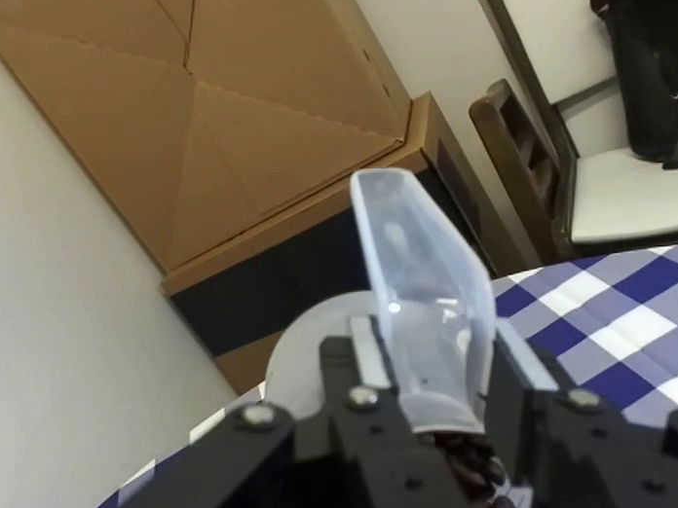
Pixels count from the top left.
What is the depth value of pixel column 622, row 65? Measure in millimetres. 1183 mm
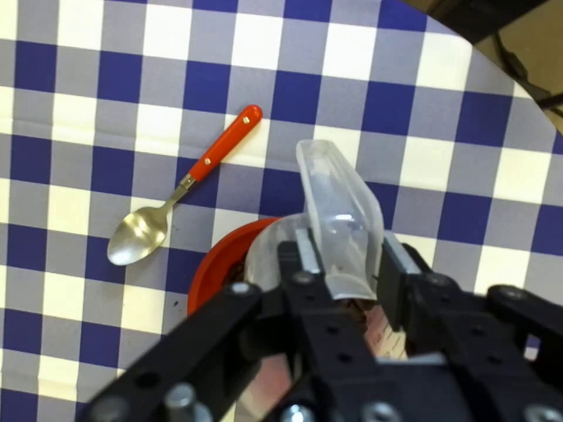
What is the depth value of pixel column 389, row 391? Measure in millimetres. 79 mm
